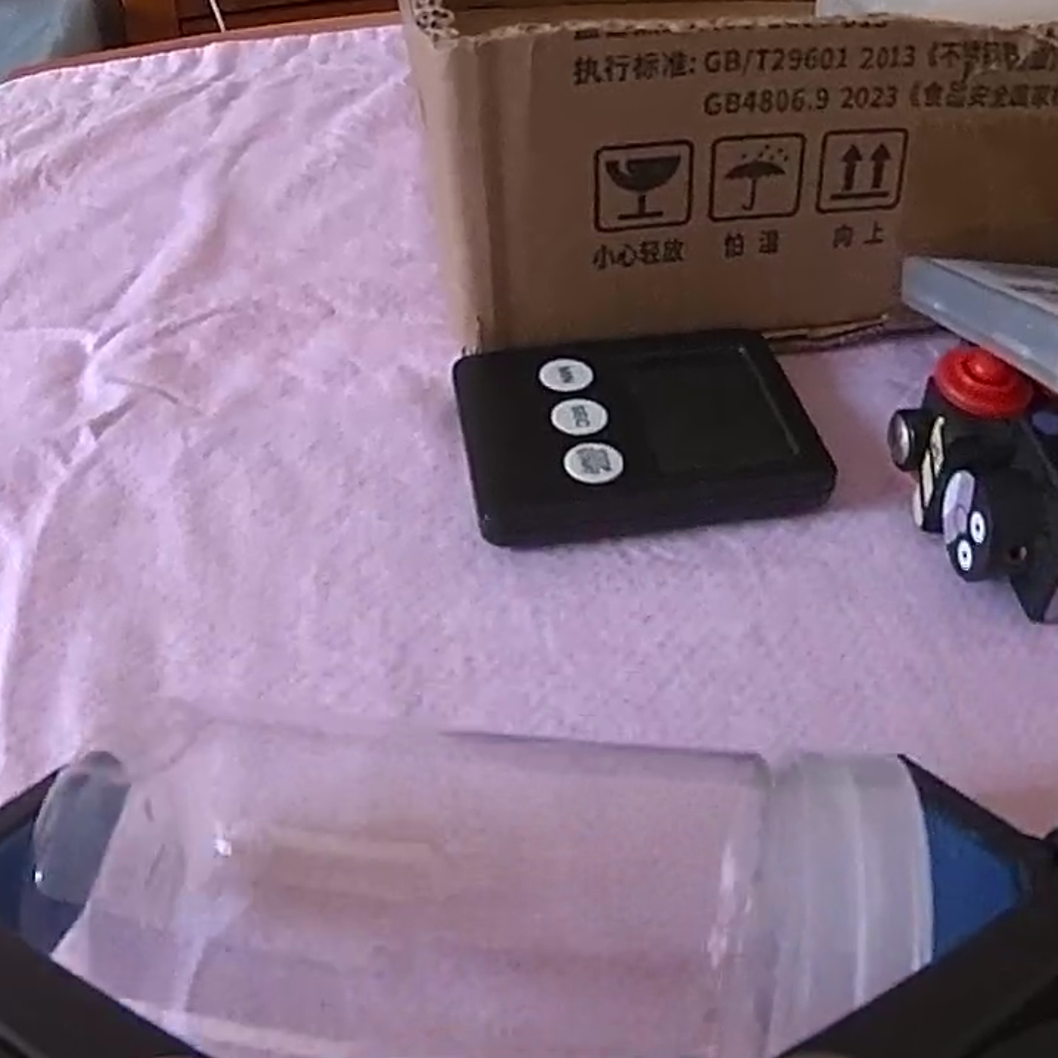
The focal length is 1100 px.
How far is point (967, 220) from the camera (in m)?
0.226
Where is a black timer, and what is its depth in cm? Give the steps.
Pixel: (619, 435)
Opposite edges: (467, 454), (806, 417)
Size in the image = sqrt((806 - 467)^2 + (454 - 417)^2) = 341 px
True size: about 6.7 cm
Depth = focal length * true size / size in the image = 1100 * 6.7 / 341 = 21.6 cm
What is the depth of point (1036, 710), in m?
0.166
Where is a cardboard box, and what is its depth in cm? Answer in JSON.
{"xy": [652, 142], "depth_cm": 20.4}
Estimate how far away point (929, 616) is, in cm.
18.3
